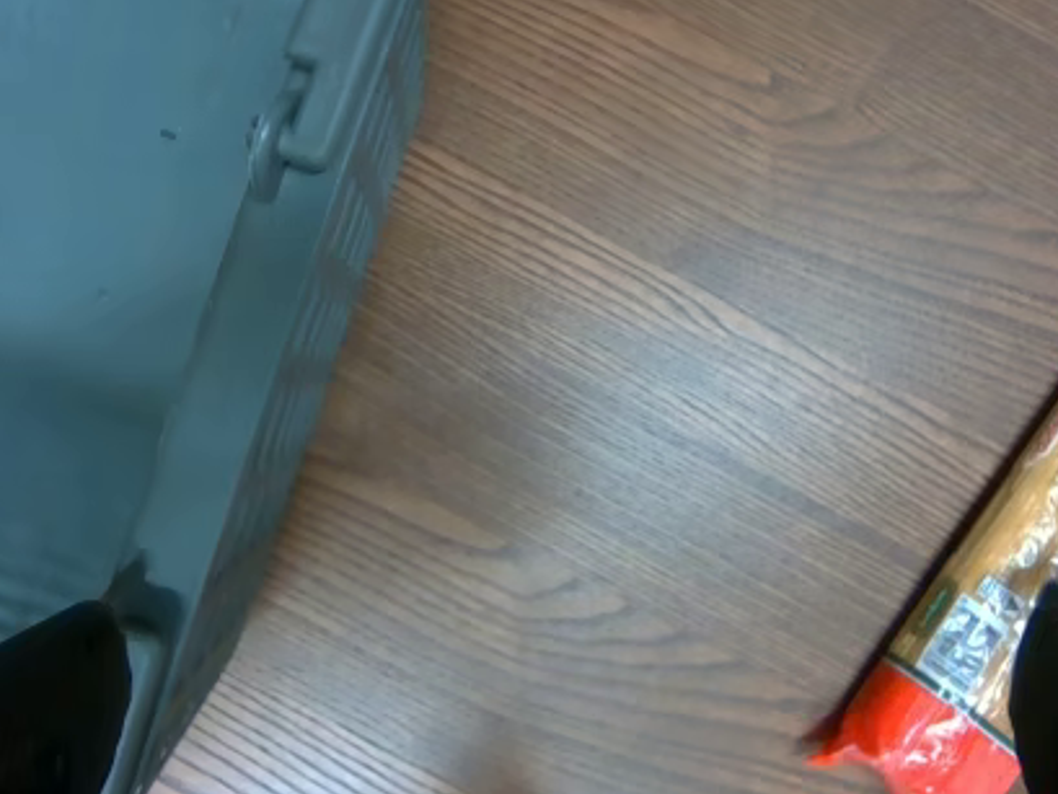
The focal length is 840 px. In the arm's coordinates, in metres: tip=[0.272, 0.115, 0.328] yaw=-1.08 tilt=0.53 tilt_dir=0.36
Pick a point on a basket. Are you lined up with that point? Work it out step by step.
Basket: at (73, 81)
Going straight down, the gripper lands at: (503, 463)
Offset right in the picture ≈ -0.216 m
Offset up in the picture ≈ 0.187 m
Picture right, in the arm's axes = (cos(yaw), sin(yaw)) = (cos(-1.08), sin(-1.08)) = (0.471, -0.882)
Picture up, in the arm's axes = (-sin(yaw), cos(yaw)) = (0.882, 0.471)
Move = offset right × picture right + offset up × picture up = -0.216 × (0.471, -0.882) + 0.187 × (0.882, 0.471) = (0.063, 0.279) m
Target = tip + move = (0.272, 0.115) + (0.063, 0.279) = (0.335, 0.394) m
Distance to move = √(0.063² + 0.279²) = 0.286 m
Lined up (within 0.02 m)? 0.286 ≥ 0.02, so no
